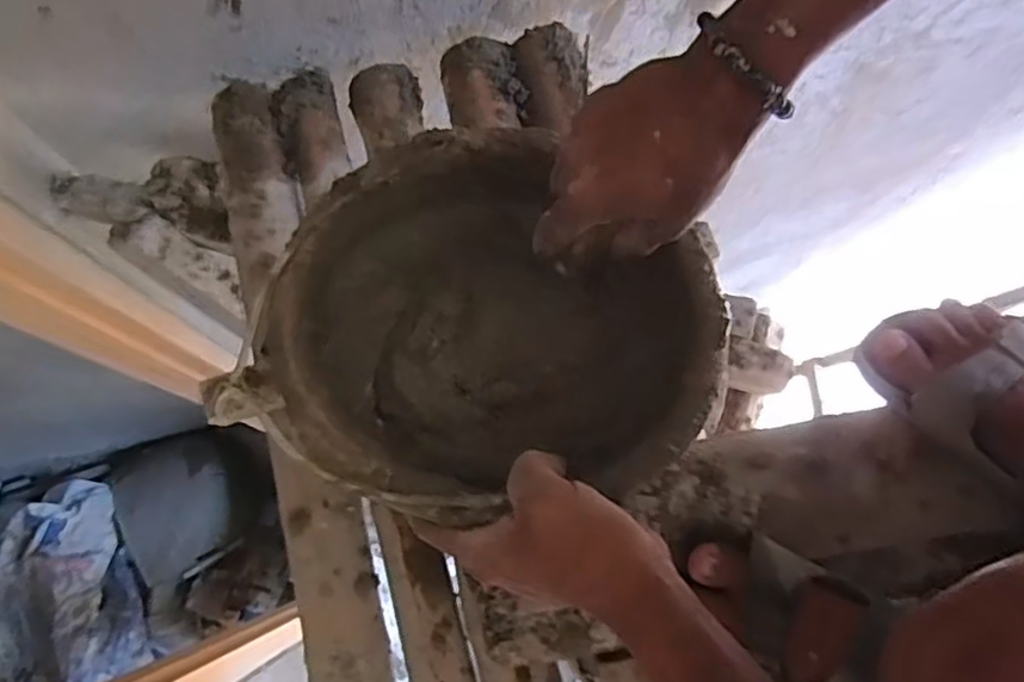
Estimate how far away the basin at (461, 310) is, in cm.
45.1
